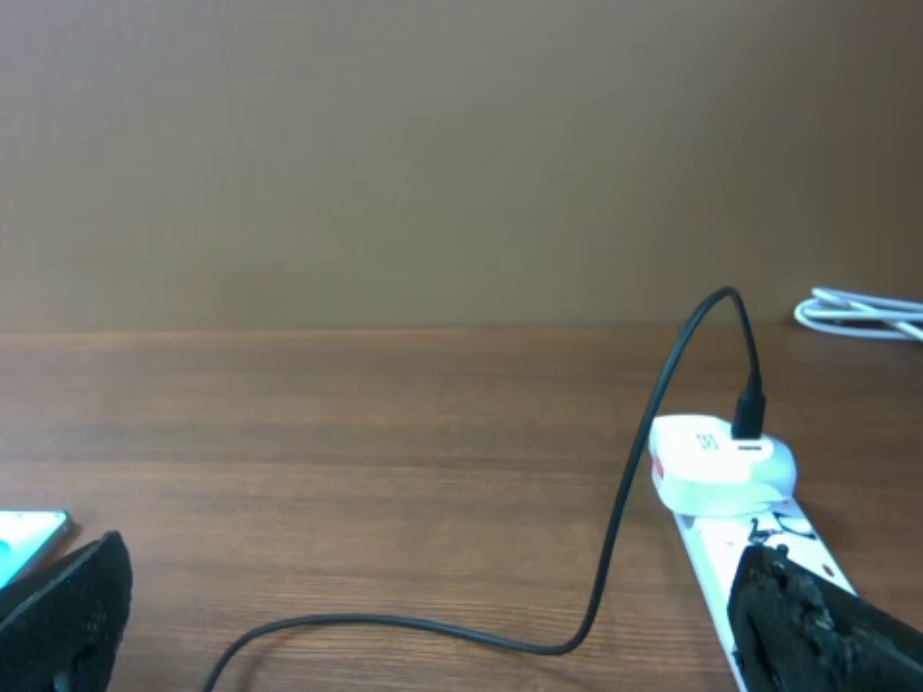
Tell me the sideways distance I'd have to cover to line up with the phone at (4, 539). Measure in m. A rough figure will do. Answer in JSON. Use signs: + is right.
=> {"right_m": -0.26}
How far forward along the gripper's pointing direction does the phone at (4, 539) sit relative to the gripper's fingertips (m)? A rough figure will do. Answer in JSON.
=> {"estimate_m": 0.21}
